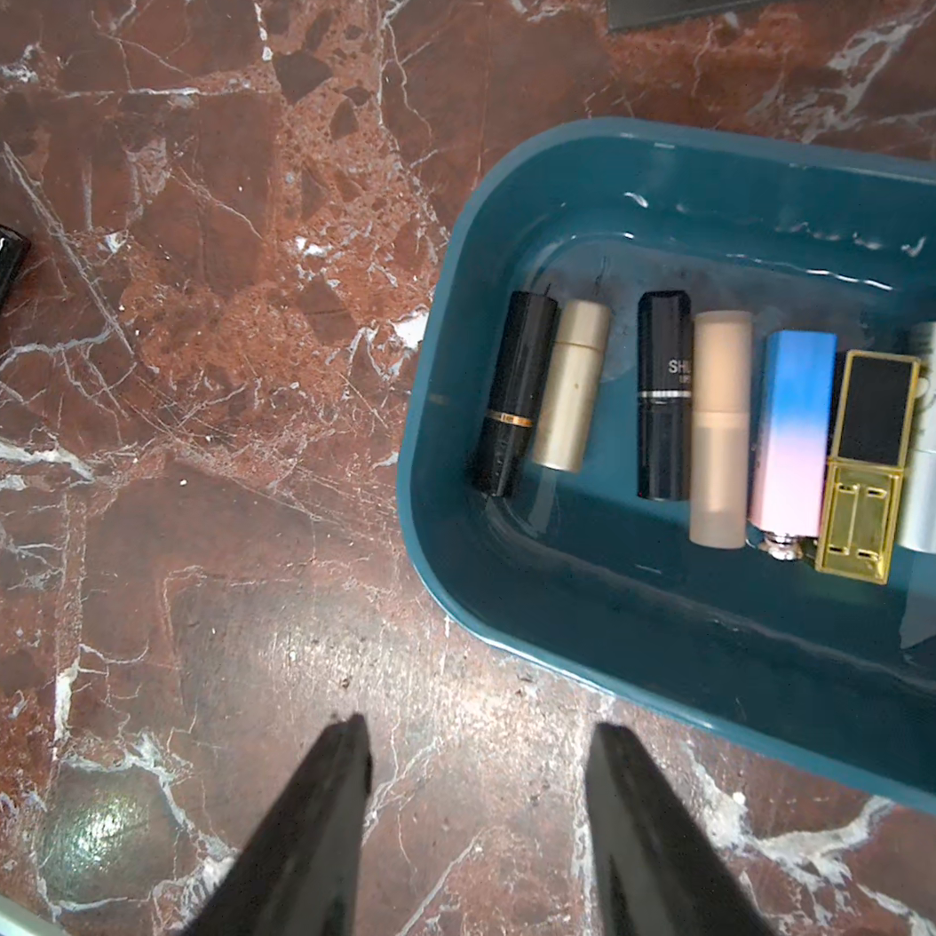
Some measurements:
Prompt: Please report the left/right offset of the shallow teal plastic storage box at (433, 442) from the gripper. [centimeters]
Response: Left 1.6 cm

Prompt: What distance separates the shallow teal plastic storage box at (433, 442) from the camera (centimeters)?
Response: 21.8 cm

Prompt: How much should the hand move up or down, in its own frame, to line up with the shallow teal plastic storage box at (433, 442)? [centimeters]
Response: Down 2.1 cm

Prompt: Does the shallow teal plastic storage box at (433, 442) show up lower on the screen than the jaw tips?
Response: No

